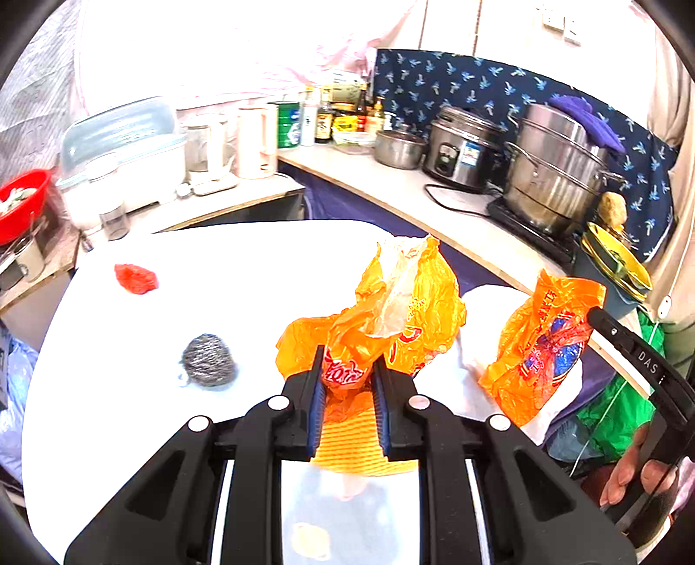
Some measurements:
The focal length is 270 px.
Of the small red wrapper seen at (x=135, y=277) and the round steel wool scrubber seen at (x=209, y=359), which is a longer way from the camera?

the small red wrapper

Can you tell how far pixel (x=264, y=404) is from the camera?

7.4cm

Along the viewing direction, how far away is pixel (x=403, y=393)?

8.3cm

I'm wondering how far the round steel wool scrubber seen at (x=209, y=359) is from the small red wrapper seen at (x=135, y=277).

21.3cm

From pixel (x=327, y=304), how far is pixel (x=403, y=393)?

30.4cm

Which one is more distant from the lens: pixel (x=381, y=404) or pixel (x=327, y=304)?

pixel (x=327, y=304)

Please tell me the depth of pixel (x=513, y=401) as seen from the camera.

19.4cm

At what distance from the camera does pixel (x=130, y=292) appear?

32.7cm

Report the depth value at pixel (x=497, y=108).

74.0cm

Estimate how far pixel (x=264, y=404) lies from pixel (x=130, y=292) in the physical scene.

41.3cm

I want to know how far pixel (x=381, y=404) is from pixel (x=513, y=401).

19.4cm

